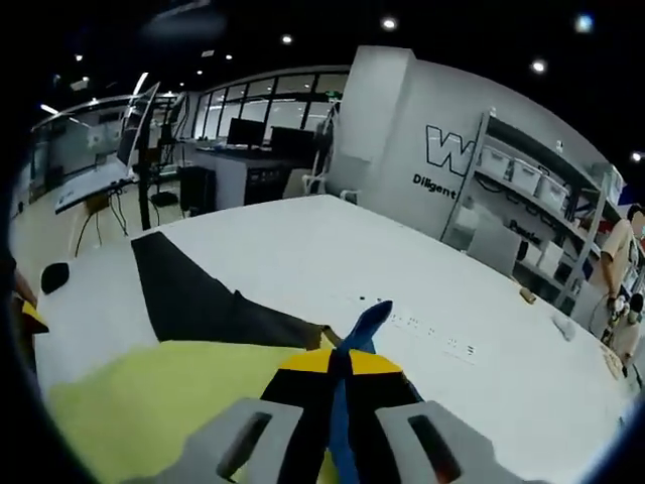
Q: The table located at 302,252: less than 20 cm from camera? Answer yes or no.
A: no
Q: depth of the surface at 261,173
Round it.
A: 196 cm
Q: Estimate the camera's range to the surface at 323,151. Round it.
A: 228 cm
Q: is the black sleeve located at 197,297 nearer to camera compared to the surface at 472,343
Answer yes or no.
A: yes
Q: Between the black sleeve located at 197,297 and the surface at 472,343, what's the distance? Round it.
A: 48 cm
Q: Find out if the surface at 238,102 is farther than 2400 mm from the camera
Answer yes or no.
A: yes
